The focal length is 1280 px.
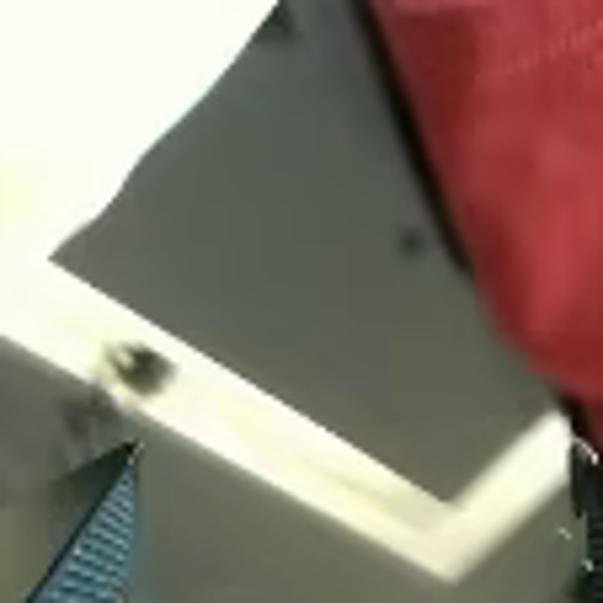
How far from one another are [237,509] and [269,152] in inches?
3.18

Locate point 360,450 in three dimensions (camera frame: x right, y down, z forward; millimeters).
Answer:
(12, 31, 263)

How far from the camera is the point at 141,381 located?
239 mm

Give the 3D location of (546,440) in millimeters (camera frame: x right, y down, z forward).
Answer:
(53, 30, 276)

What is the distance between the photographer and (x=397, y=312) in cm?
24.6

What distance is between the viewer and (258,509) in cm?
26.5

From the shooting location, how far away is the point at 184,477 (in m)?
0.255

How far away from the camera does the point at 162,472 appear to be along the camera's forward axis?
9.92 inches

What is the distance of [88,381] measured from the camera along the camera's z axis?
0.775 ft

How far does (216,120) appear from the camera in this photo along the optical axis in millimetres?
214

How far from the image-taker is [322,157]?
0.731ft

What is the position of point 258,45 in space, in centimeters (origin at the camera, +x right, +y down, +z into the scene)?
(-0.7, -4.2, 20.8)

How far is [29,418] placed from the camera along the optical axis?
9.32 inches

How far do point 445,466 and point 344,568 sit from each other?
0.105 feet

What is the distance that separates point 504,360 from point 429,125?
6.0cm

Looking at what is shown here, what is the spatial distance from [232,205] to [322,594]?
0.333 ft

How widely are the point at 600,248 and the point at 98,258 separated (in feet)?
0.308

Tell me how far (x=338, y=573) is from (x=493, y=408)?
0.050 m
